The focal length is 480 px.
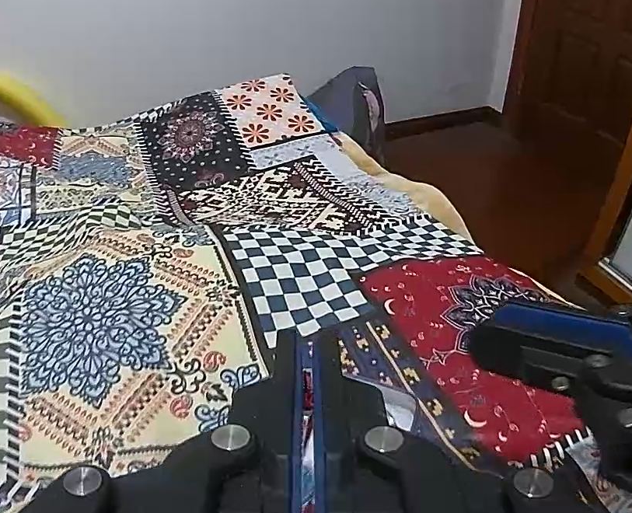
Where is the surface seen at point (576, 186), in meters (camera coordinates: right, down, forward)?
(1.079, -0.275, 1.756)

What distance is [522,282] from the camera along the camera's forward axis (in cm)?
38.9

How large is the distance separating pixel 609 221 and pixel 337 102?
2.892 feet

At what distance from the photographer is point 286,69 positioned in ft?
4.942

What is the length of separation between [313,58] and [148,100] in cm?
58.0

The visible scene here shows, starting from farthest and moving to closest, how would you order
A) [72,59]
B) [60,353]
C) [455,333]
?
[72,59] > [455,333] > [60,353]

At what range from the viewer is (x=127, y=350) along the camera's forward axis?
0.962 feet

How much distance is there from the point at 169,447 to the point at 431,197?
0.446 meters

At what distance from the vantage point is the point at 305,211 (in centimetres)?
55.4

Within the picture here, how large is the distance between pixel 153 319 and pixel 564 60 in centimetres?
195.4

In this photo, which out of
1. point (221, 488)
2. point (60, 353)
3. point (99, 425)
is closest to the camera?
point (221, 488)

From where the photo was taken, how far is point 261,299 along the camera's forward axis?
1.154 ft

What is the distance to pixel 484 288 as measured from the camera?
0.370 m

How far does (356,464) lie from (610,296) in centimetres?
133.8

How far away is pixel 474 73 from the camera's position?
197.2 cm

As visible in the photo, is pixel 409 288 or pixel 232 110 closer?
pixel 409 288

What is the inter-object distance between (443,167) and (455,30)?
23.17 inches

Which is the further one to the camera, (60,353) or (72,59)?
(72,59)

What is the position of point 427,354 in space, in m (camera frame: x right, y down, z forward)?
(0.076, 0.067, 0.316)

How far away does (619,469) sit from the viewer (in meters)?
0.084

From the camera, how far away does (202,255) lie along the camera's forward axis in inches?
14.87

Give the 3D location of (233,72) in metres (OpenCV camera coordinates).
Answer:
(-0.260, -0.578, 1.416)

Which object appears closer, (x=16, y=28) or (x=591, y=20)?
(x=16, y=28)
